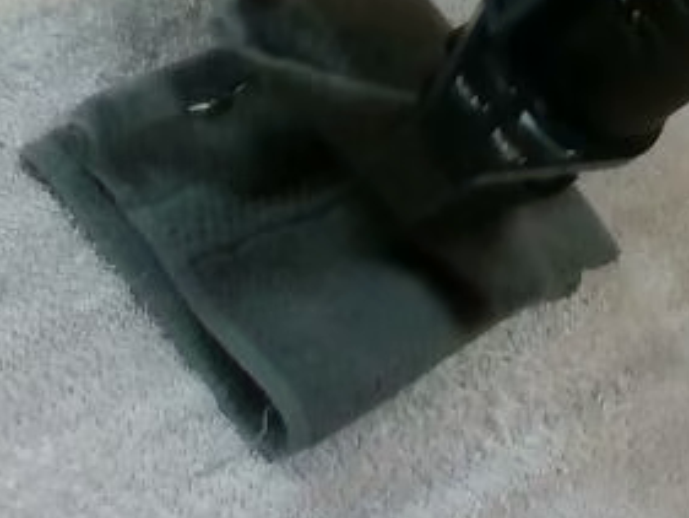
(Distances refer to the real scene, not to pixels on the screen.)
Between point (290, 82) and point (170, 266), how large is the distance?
81 millimetres

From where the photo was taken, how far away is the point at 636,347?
53.9 cm

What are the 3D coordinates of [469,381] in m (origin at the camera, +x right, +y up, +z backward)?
(0.042, -0.041, -0.497)

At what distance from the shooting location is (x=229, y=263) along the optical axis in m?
0.47

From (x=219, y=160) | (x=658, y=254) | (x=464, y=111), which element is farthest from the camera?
(x=658, y=254)

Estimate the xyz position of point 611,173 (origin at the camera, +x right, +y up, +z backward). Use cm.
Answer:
(10.3, 3.4, -57.4)

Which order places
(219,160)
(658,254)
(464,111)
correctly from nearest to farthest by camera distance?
1. (464,111)
2. (219,160)
3. (658,254)

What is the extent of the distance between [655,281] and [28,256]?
237 millimetres

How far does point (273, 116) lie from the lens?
0.50m

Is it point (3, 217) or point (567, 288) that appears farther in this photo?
point (567, 288)

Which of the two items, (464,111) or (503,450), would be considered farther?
(503,450)

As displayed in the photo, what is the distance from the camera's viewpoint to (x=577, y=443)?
50.6 centimetres

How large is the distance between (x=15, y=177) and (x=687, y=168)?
274 mm

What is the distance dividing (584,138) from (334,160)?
0.411 feet

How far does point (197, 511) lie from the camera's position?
43.3cm

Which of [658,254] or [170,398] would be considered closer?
[170,398]

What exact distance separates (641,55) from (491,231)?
0.14 meters

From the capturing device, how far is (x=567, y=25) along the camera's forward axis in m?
0.38

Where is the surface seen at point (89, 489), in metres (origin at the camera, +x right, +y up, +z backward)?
(-0.070, -0.064, -0.423)

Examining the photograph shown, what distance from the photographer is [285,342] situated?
18.51 inches

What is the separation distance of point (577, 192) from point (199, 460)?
19.2 centimetres

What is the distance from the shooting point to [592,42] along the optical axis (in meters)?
0.37

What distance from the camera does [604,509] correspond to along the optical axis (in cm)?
49.8
